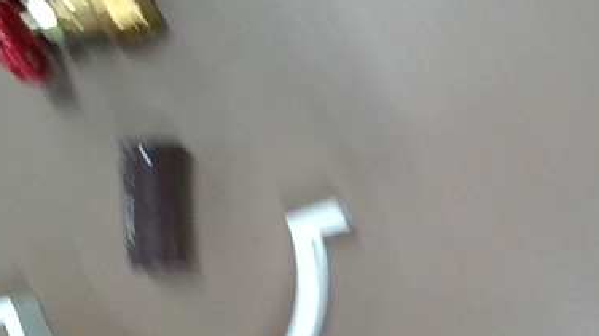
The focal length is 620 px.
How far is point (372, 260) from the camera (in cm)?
30.7
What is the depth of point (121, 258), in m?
0.320
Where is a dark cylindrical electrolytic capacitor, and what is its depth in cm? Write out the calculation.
Position in the image: (155, 206)
Edge pixels: (155, 140), (159, 272)
Apparent size = sqrt((159 - 155)**2 + (272 - 140)**2) = 132 px
Physical size ~ 6.4 cm
Depth = focal length * physical size / apparent size = 620 * 6.4 / 132 = 30.1 cm
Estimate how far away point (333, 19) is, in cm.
29.8
